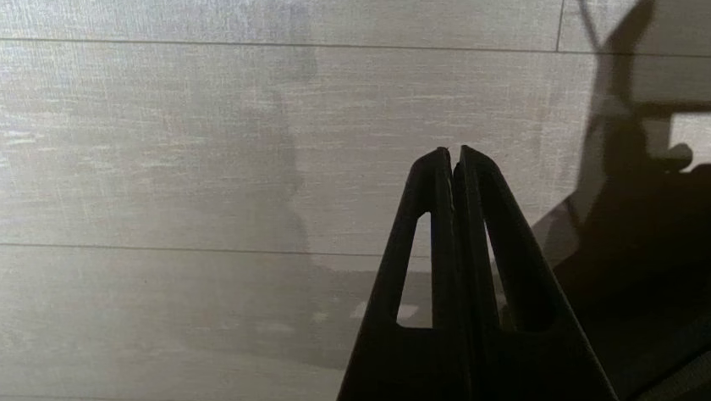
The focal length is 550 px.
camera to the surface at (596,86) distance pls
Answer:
0.44 m
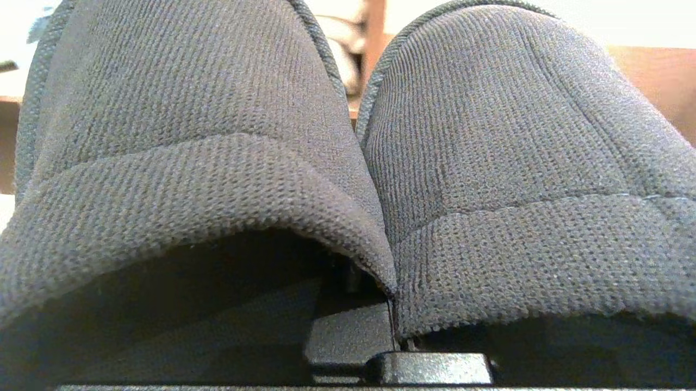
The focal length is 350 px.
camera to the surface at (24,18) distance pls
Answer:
0.84 m
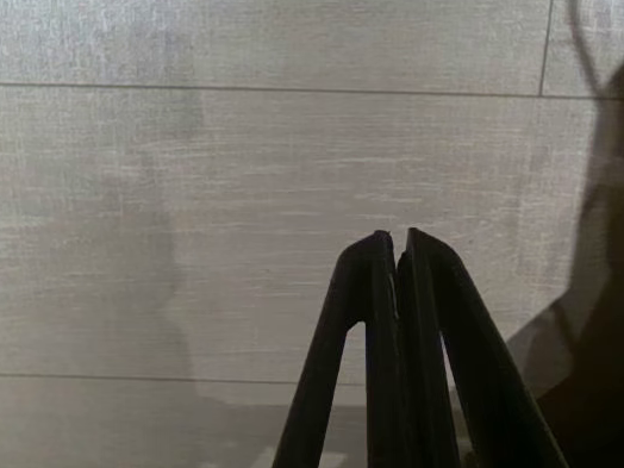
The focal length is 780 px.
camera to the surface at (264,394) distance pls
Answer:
0.52 m
